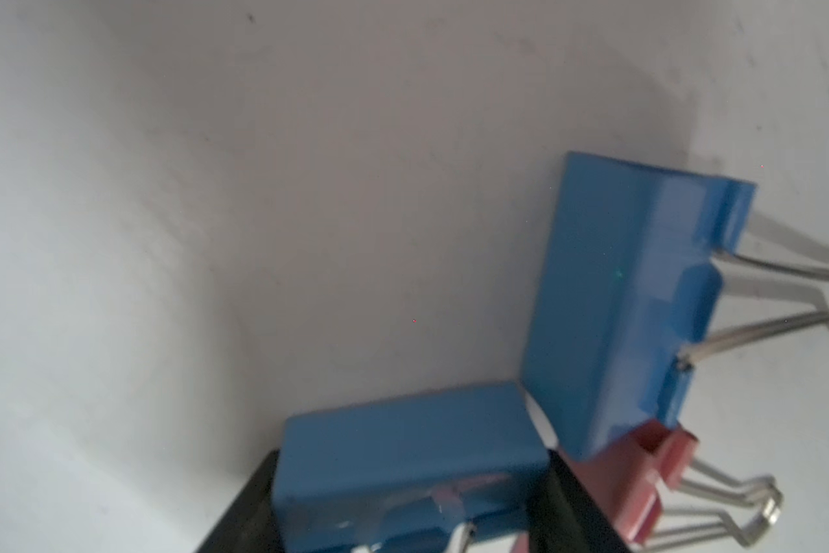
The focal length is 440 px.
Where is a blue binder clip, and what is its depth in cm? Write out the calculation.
Pixel: (393, 472)
Edges: (272, 504), (547, 451)
Span in the image = √((547 − 272)² + (504 − 451)²) = 280 px
Actual span ≈ 5.2 cm
Distance from the camera = focal length × actual span / span in the image = 440 × 5.2 / 280 = 8.2 cm
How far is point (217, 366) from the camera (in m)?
0.089
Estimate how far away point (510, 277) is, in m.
0.096
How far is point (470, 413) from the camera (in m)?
0.093
